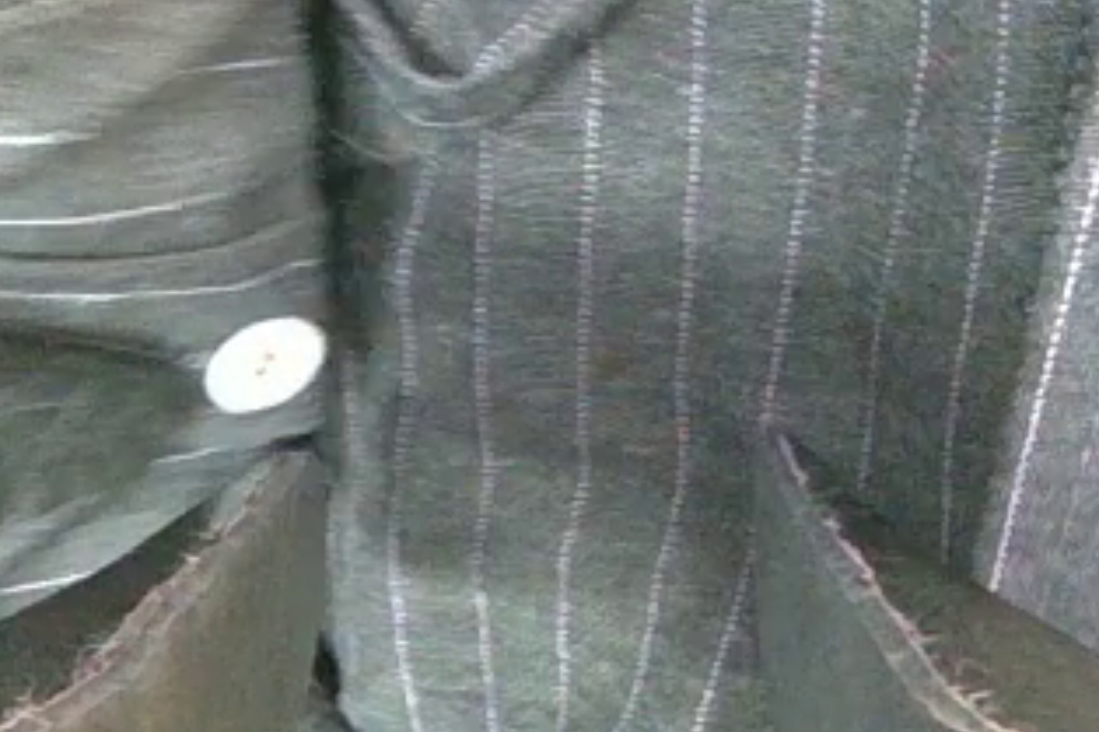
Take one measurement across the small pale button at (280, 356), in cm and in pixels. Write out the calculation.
True size ≈ 1.4 cm
Edge pixels: (206, 394), (322, 336)
Size in the image = √((322 − 206)² + (394 − 336)²) = 130 px
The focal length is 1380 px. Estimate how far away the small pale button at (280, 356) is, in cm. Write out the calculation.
Depth = focal length × true size ÷ size in the image = 1380 × 1.4 ÷ 130 = 14.9 cm
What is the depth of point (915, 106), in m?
0.124
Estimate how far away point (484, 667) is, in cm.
15.5
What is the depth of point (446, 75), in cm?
13.6
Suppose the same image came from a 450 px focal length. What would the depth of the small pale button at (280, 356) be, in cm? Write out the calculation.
Depth = focal length × true size ÷ size in the image = 450 × 1.4 ÷ 130 = 4.8 cm
